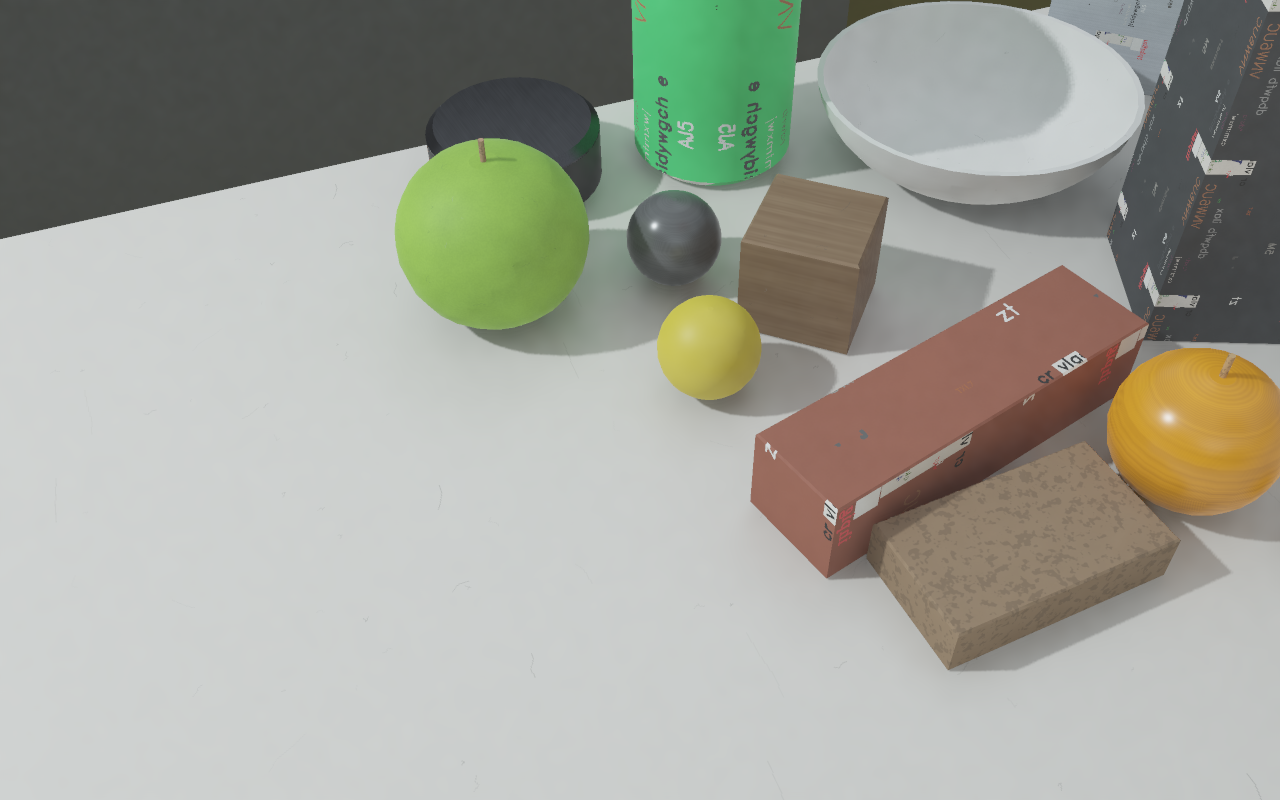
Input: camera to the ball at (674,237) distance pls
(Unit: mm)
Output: Approximately 531 millimeters.
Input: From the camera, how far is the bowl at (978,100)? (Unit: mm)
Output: It's roughly 653 millimeters from the lens.
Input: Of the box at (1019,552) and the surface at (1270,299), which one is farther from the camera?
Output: It would be the surface at (1270,299).
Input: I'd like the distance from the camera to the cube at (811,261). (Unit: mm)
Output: The cube at (811,261) sits about 500 millimeters away.
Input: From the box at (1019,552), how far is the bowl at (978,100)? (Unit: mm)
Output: It's about 313 millimeters.
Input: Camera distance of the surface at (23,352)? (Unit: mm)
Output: Roughly 538 millimeters.
